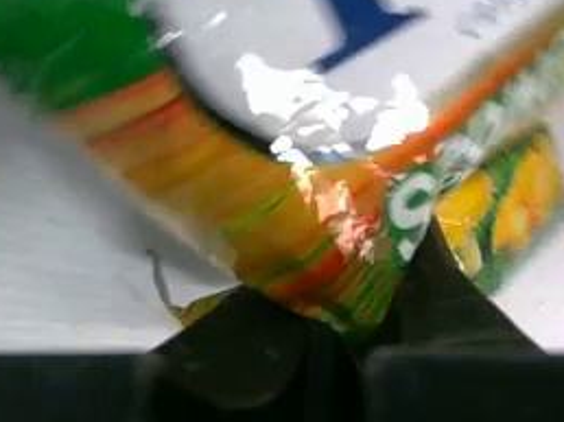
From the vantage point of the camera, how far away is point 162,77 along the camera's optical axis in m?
0.084

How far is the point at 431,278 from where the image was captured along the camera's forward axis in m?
0.102

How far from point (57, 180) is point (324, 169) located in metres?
0.082

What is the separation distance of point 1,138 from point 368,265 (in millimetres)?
80

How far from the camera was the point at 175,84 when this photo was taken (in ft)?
0.277

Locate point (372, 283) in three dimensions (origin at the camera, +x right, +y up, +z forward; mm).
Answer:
(10, -8, 98)

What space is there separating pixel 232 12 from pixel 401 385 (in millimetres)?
58

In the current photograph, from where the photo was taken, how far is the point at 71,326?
0.184m

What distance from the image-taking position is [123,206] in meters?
0.173

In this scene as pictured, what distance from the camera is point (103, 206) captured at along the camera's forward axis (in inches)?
6.74

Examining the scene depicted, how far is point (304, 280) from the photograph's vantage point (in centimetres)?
9.6

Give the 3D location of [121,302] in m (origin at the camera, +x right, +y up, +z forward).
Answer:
(-0.032, -0.018, 0.187)

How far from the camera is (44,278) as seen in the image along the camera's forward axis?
174 mm

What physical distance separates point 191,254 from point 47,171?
0.126ft

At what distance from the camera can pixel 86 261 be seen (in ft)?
0.578

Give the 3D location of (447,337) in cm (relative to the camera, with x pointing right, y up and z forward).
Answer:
(1.6, -1.2, 8.4)
